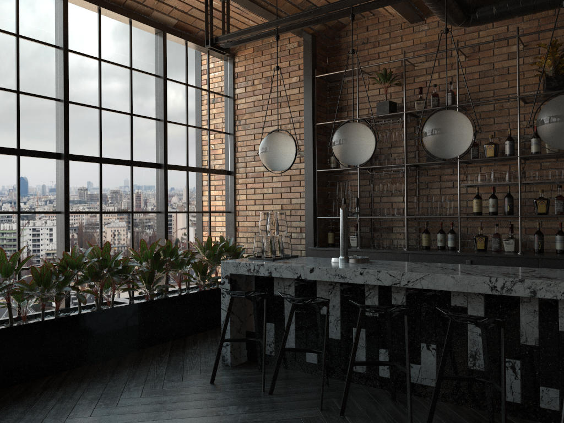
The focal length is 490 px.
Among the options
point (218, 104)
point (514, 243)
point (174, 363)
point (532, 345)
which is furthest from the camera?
point (218, 104)

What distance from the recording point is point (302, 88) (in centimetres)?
603

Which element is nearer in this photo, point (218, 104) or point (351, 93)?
point (351, 93)

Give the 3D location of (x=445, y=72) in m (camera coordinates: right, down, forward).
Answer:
(1.81, -1.54, 5.42)

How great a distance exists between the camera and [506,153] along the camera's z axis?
4.85 meters

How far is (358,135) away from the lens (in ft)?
12.1

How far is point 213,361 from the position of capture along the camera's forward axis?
4.33m

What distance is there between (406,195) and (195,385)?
297 cm

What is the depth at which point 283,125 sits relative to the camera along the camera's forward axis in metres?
6.19

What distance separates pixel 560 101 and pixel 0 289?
411 cm

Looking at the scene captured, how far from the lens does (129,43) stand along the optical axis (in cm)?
535

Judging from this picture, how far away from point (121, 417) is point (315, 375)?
1.51m

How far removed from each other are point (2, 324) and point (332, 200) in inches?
144

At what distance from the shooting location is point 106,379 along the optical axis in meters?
3.88

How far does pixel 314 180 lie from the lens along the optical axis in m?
5.96

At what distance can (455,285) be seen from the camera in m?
3.07

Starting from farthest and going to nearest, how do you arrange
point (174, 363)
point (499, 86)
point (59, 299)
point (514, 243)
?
1. point (499, 86)
2. point (514, 243)
3. point (174, 363)
4. point (59, 299)

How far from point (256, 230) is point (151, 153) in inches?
67.3

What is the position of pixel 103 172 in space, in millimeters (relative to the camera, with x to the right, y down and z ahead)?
(-1849, -409, 5068)

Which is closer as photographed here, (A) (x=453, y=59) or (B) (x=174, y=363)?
(B) (x=174, y=363)

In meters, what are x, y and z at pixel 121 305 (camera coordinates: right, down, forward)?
(-1.50, 0.88, 4.56)

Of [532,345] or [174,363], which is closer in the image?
[532,345]

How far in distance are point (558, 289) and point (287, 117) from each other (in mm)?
4061
